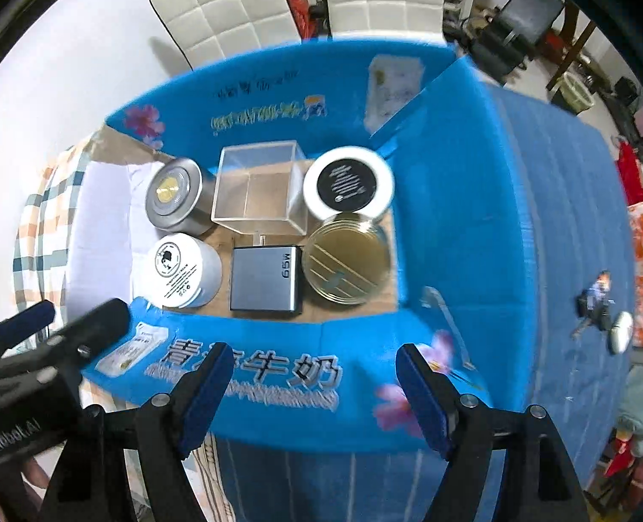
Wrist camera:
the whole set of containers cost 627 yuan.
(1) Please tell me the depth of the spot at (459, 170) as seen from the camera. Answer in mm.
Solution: 140
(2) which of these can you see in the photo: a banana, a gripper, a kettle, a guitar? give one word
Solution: gripper
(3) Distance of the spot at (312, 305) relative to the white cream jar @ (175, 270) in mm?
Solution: 112
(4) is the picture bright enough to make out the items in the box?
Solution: yes, bright and fairly clear
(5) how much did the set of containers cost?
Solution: the set cost 627 yuan.
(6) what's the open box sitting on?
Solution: a cloth-covered surface
